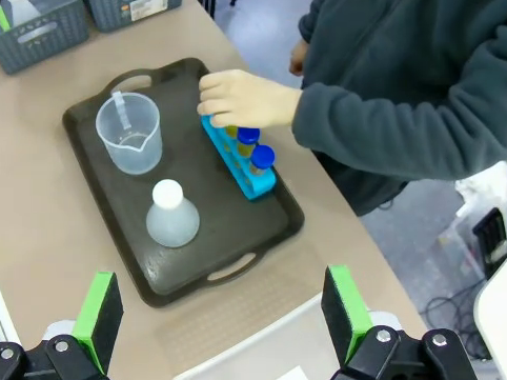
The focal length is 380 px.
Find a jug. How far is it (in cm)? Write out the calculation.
Pixel: (127, 119)
Edges: (128, 93), (128, 173)
Span in the image = 173 − 93 = 80 px
Physical span ≈ 12.7 cm
Distance = focal length × physical span / span in the image = 380 × 12.7 / 80 = 60.3 cm
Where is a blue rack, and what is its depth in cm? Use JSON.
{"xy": [254, 185], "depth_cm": 58.8}
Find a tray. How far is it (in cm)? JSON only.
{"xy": [240, 227], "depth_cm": 61.4}
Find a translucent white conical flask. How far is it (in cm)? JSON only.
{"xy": [171, 220], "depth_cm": 52.1}
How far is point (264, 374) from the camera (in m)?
0.524
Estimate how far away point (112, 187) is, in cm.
62.8
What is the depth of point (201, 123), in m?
0.688
